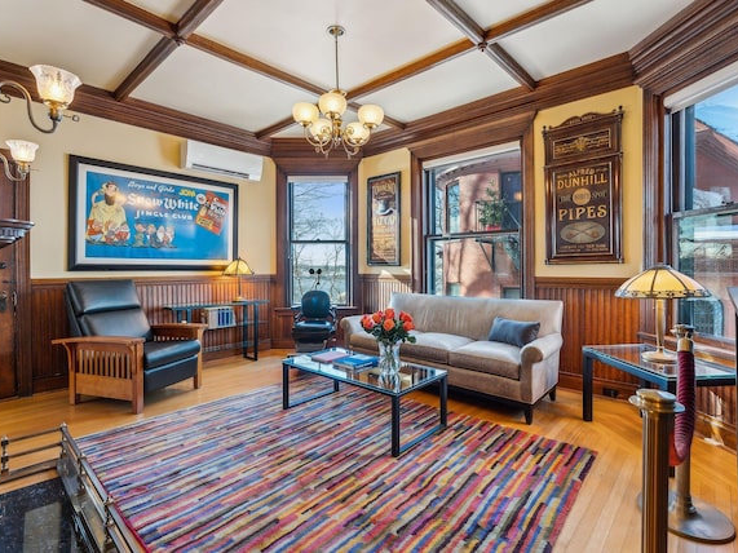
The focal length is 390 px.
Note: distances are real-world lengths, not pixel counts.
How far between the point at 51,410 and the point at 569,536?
3.87 m

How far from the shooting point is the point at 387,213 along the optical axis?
17.3 feet

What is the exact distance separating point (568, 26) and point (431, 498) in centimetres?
328

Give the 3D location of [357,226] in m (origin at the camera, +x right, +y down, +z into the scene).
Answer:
(-0.16, -0.71, 5.53)

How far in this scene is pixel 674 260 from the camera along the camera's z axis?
309 centimetres

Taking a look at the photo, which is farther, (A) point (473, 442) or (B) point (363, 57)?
(B) point (363, 57)

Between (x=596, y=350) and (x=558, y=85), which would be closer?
(x=596, y=350)

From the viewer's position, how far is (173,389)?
381 cm

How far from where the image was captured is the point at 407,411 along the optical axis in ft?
10.4

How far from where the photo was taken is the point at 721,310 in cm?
272

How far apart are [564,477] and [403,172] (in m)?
3.91

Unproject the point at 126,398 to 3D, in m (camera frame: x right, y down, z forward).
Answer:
(-1.98, 1.00, 3.21)

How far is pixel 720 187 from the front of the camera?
2731 millimetres

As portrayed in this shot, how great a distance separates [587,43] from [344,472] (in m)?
3.59

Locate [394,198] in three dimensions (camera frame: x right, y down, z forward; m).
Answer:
(0.35, -1.04, 5.19)

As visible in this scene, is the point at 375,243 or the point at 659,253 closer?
the point at 659,253

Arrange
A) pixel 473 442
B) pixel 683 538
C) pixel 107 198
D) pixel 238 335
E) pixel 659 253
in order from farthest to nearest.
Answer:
pixel 238 335 > pixel 107 198 > pixel 659 253 > pixel 473 442 > pixel 683 538

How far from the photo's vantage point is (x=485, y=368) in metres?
3.09

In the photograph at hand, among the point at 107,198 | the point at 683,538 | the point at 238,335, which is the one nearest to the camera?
the point at 683,538

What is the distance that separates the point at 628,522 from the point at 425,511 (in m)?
0.93

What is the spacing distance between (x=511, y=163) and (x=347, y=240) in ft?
7.83

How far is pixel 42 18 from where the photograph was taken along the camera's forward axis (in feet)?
9.03

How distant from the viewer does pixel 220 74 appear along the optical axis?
358 centimetres
